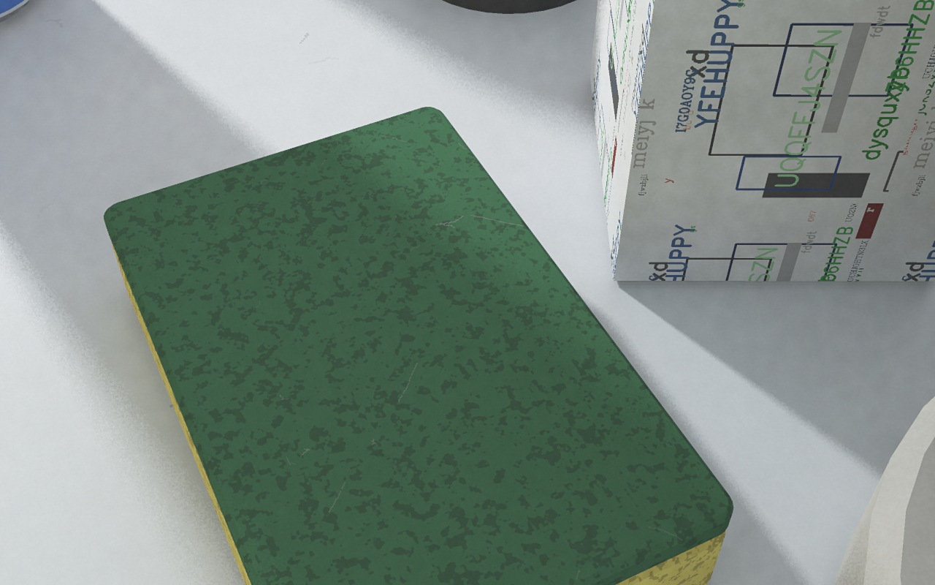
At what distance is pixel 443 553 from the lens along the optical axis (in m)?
0.177

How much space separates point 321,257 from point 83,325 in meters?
0.057

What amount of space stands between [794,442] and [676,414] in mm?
23

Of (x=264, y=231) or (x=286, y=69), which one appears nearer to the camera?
(x=264, y=231)

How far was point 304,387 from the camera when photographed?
19.8 centimetres

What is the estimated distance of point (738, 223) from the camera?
0.234 meters

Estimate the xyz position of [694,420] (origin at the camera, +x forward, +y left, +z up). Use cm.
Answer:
(22.4, -4.4, -2.5)

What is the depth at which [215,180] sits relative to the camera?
9.15 inches

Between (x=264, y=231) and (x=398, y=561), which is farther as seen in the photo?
(x=264, y=231)

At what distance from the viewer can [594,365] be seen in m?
0.201

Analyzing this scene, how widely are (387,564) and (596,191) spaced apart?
0.119 metres

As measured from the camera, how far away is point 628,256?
24.1cm

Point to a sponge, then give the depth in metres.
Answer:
[404,377], 0.199 metres

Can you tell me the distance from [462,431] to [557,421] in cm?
1.6

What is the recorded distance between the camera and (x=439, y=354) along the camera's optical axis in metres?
0.203

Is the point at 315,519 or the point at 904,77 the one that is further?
the point at 904,77

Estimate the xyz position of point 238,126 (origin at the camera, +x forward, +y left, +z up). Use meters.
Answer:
(0.281, 0.056, 0.040)

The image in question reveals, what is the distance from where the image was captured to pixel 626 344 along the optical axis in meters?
0.236
